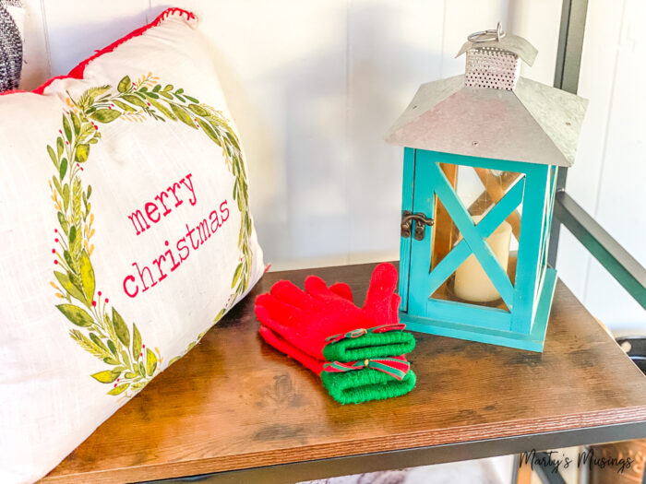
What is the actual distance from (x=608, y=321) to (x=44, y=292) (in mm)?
1058

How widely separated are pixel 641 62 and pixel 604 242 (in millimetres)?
332

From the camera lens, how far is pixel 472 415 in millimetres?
781

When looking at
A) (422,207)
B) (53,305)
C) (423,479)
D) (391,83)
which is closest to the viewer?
(53,305)

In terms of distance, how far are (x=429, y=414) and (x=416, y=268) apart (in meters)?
0.20

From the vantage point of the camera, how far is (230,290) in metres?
0.89

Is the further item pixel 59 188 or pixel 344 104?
pixel 344 104

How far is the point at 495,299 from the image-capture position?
0.90m

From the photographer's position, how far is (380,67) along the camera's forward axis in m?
1.09

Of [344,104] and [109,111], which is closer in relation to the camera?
[109,111]

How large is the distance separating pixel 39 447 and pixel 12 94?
36 centimetres

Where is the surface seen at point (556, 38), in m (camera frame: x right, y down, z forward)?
(0.38, -0.33, 1.11)

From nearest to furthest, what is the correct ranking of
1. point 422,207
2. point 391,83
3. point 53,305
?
point 53,305 → point 422,207 → point 391,83

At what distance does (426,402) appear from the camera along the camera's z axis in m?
0.80

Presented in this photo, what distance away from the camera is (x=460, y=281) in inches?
36.0

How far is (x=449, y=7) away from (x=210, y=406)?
70cm

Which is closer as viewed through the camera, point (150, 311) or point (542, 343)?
point (150, 311)

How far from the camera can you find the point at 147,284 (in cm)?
74

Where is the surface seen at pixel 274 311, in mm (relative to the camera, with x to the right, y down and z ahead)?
(-66, 94, 944)

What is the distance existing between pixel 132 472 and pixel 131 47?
0.51m

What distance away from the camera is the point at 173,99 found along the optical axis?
2.78 feet

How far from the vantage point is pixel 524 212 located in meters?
0.83

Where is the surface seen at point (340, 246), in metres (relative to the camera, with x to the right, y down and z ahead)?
(0.03, 0.01, 1.21)
